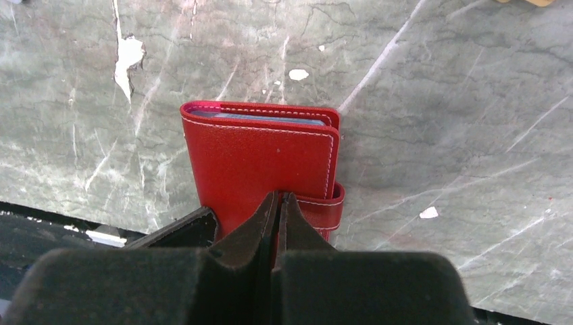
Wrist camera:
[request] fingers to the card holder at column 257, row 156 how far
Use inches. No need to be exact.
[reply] 1 inch
